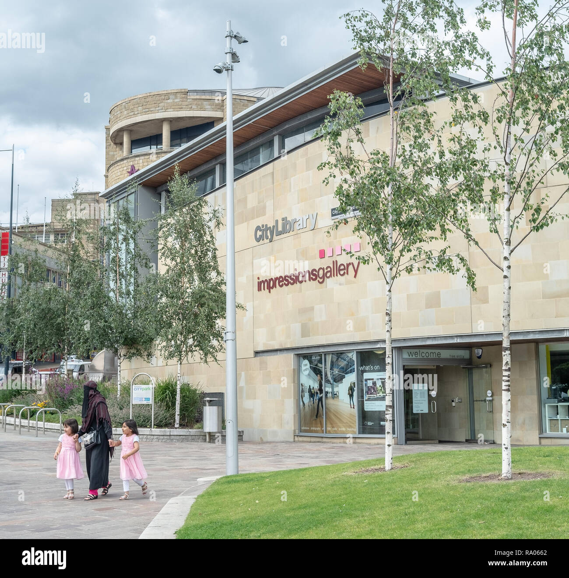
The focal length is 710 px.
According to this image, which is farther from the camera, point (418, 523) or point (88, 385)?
point (88, 385)

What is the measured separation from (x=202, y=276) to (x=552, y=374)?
39.3ft

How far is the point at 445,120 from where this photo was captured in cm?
2092

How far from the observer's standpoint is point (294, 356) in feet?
81.8

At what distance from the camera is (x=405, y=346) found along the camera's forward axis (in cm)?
2133

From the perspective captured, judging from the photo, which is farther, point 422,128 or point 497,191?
point 422,128

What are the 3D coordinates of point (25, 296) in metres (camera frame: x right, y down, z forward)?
(-12.81, 0.37, 34.94)

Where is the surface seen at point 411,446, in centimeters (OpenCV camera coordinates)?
(368, 457, 2044)

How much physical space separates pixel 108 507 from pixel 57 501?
3.78ft

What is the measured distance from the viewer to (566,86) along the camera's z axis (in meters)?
11.3

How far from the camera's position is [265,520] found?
823 centimetres

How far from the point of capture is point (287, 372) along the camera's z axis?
82.3ft

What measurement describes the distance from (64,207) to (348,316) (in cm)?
1556

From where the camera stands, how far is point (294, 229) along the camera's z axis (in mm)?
25281

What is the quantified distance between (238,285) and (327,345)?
5.98 metres

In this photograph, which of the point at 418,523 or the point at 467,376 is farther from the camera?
the point at 467,376

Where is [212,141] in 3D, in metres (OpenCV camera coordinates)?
(-3.16, -6.42, 30.81)

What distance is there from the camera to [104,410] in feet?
38.1

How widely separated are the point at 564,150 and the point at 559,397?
10314 mm

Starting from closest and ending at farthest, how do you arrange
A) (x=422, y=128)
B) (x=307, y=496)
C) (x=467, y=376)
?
1. (x=307, y=496)
2. (x=422, y=128)
3. (x=467, y=376)

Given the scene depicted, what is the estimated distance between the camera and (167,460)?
1764 cm

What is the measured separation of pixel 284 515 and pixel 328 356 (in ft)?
50.1
